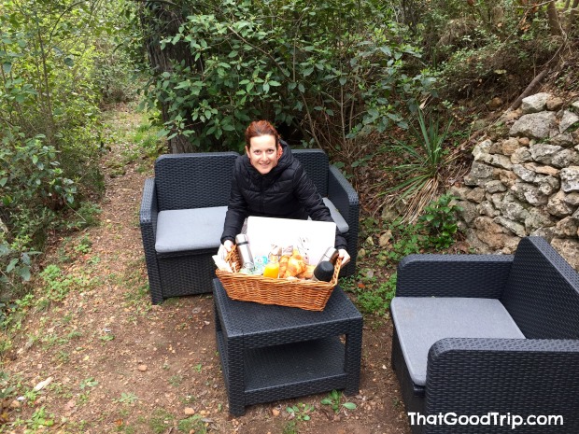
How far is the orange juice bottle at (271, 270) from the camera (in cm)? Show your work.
Edges: (263, 270), (279, 270)
Actual size: about 8.5 cm
Size in the image = 279 - 263 = 16 px
Focal length: about 470 px
Distance = focal length * actual size / size in the image = 470 * 8.5 / 16 = 249.7 cm
